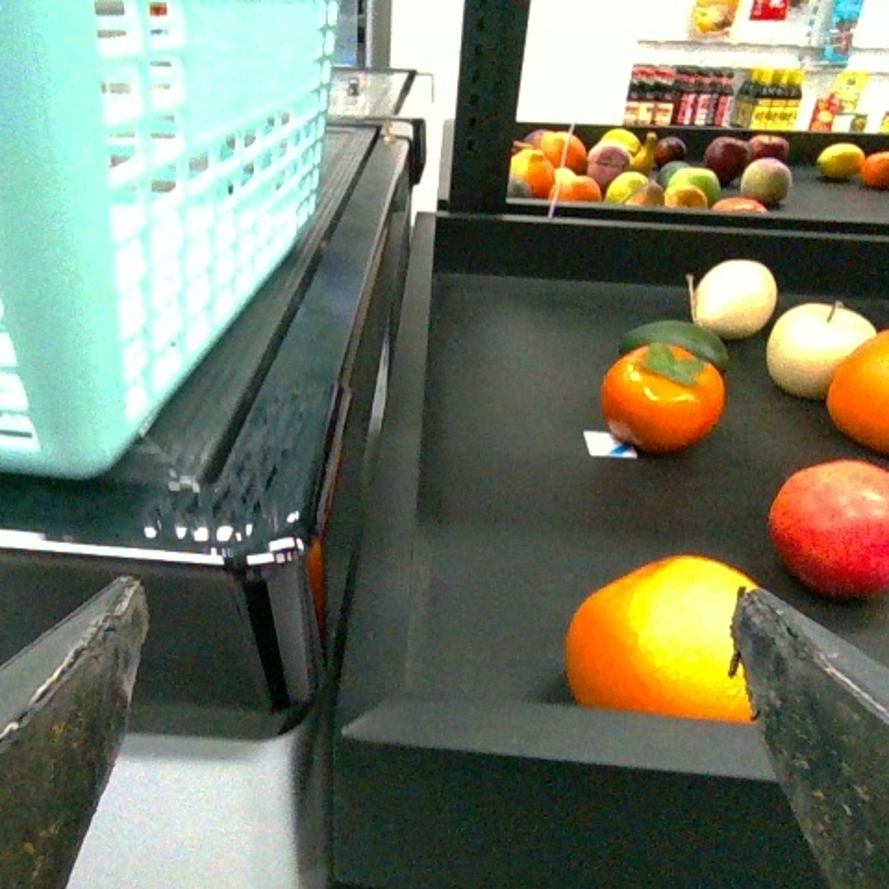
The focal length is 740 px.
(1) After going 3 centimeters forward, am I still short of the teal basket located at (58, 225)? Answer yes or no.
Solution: Yes.
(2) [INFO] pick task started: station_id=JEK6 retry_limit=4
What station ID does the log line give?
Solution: The station ID in the log line is JEK6.
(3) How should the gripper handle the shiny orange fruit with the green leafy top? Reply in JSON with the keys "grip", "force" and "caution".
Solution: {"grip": "close the fingers around the sides of the fruit", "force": "gentle", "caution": "avoid pulling on the leafy top or bruising the skin"}
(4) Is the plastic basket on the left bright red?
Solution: No, the basket is a pale green or mint colour.
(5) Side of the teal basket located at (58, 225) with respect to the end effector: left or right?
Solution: left
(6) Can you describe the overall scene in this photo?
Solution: Two dark gripper fingers reach in from the bottom corners, in front of a black tray holding several pieces of fruit. A pale green plastic basket sits on a dark surface to the left. In the background there is another display of mixed fruit and shelves with bottles and packages.
